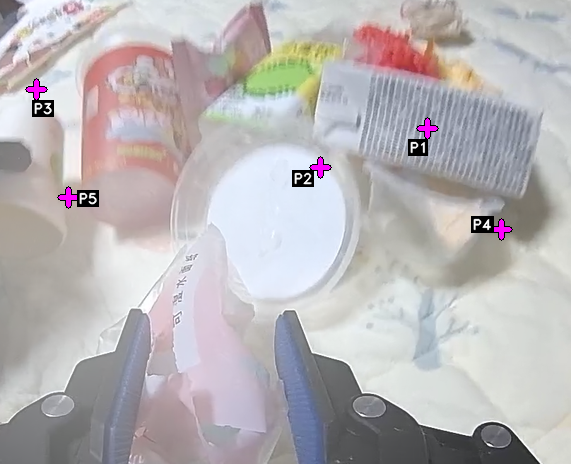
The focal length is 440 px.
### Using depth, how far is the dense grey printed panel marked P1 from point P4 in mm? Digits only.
72

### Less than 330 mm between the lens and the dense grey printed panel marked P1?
Yes

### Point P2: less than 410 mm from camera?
Yes

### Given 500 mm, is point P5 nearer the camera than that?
Yes

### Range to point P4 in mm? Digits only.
212

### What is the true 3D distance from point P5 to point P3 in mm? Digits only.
263

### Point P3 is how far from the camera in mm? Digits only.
444

